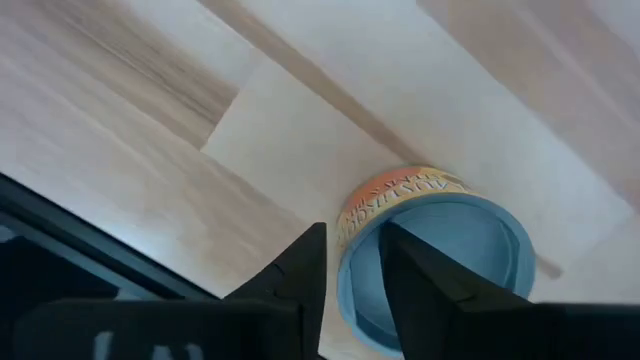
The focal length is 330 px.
The 3D distance between the spot at pixel 499,255 and the spot at pixel 583,107 comes to 2.4 inches.
The 3D distance between the spot at pixel 381,313 and the spot at pixel 539,76 comes to 3.9 inches.
The 3D distance between the spot at pixel 486,112 and the spot at pixel 365,194 comes to 2.1 inches.
